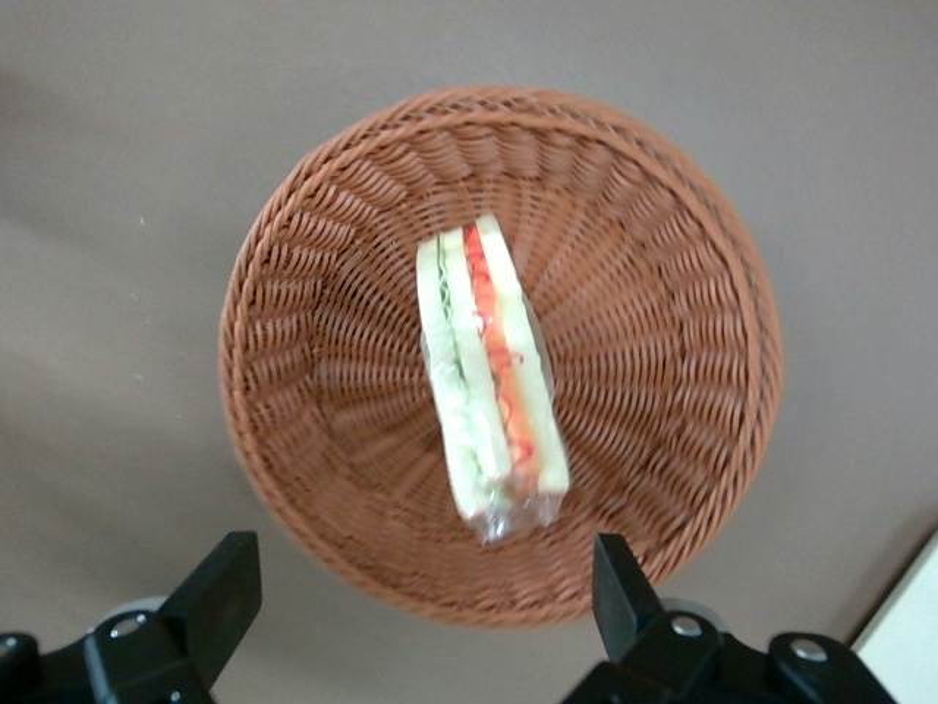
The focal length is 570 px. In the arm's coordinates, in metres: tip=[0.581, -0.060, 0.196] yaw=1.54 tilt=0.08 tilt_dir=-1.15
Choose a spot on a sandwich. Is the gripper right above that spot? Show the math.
Sandwich: pixel (487, 382)
Going straight down, the gripper lands at: (455, 450)
Error right in the picture: about 0.012 m
Error up in the picture: about 0.025 m
Picture right, in the arm's axes = (cos(yaw), sin(yaw)) = (cos(1.54), sin(1.54)) = (0.031, 1.000)
Picture up, in the arm's axes = (-sin(yaw), cos(yaw)) = (-1.000, 0.031)
Move = error right * picture right + error up * picture up = 0.012 * (0.031, 1.000) + 0.025 * (-1.000, 0.031) = (-0.025, 0.013) m
New position = tip + move = (0.581, -0.060) + (-0.025, 0.013) = (0.556, -0.047) m
Distance to move = sqrt((-0.025)^2 + 0.013^2) = 0.028 m
Lined up (within 0.02 m)? 0.028 >= 0.02, so no
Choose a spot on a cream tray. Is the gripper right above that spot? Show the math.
Cream tray: pixel (912, 632)
Going straight down, the gripper lands at: (455, 450)
Error right in the picture: about 0.284 m
Error up in the picture: about -0.167 m
Picture right, in the arm's axes = (cos(yaw), sin(yaw)) = (cos(1.54), sin(1.54)) = (0.031, 1.000)
Picture up, in the arm's axes = (-sin(yaw), cos(yaw)) = (-1.000, 0.031)
Move = error right * picture right + error up * picture up = 0.284 * (0.031, 1.000) + (-0.167) * (-1.000, 0.031) = (0.176, 0.279) m
New position = tip + move = (0.581, -0.060) + (0.176, 0.279) = (0.757, 0.219) m
Distance to move = sqrt(0.176^2 + 0.279^2) = 0.330 m
Lined up (within 0.02 m)? 0.330 >= 0.02, so no
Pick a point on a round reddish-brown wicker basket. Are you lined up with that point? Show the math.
Round reddish-brown wicker basket: pixel (309, 442)
Going straight down, the gripper lands at: (455, 450)
Error right in the picture: about -0.099 m
Error up in the picture: about -0.032 m
Picture right, in the arm's axes = (cos(yaw), sin(yaw)) = (cos(1.54), sin(1.54)) = (0.031, 1.000)
Picture up, in the arm's axes = (-sin(yaw), cos(yaw)) = (-1.000, 0.031)
Move = error right * picture right + error up * picture up = -0.099 * (0.031, 1.000) + (-0.032) * (-1.000, 0.031) = (0.029, -0.100) m
New position = tip + move = (0.581, -0.060) + (0.029, -0.100) = (0.610, -0.160) m
Distance to move = sqrt(0.029^2 + (-0.100)^2) = 0.104 m
Lined up (within 0.02 m)? 0.104 >= 0.02, so no
